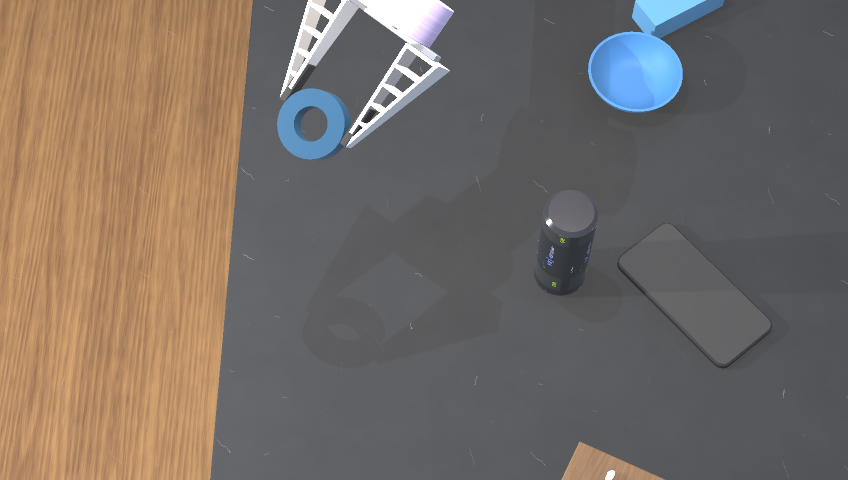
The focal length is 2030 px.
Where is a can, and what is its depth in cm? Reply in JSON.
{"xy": [565, 242], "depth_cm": 197.0}
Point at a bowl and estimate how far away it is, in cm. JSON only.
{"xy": [635, 72], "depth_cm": 220.2}
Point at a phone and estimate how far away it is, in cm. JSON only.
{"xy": [694, 295], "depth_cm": 207.2}
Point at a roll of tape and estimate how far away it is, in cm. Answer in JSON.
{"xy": [294, 118], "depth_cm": 181.7}
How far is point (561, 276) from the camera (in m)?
2.034
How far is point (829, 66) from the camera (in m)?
2.219
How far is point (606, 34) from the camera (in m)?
2.230
